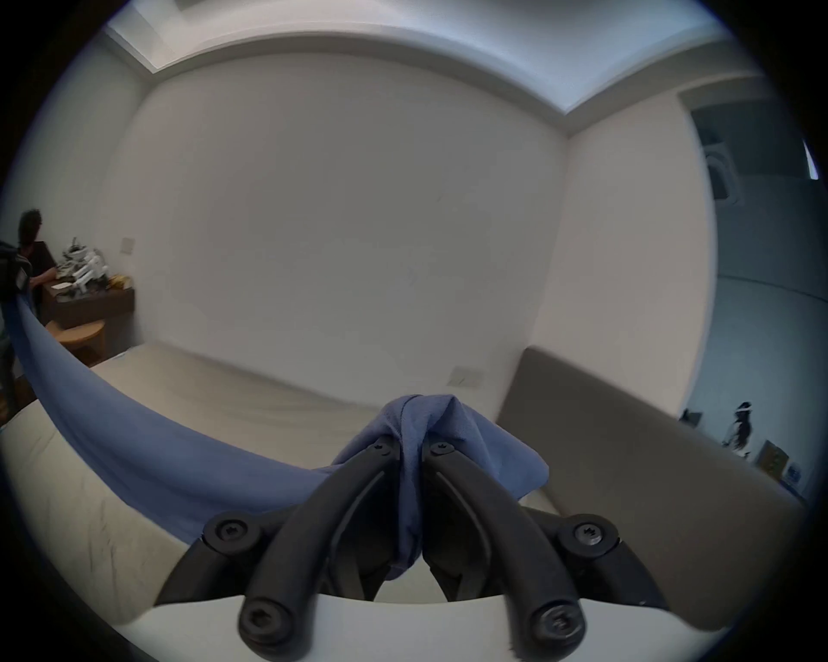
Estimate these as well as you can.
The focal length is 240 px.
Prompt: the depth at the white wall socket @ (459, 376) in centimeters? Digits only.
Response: 118.0

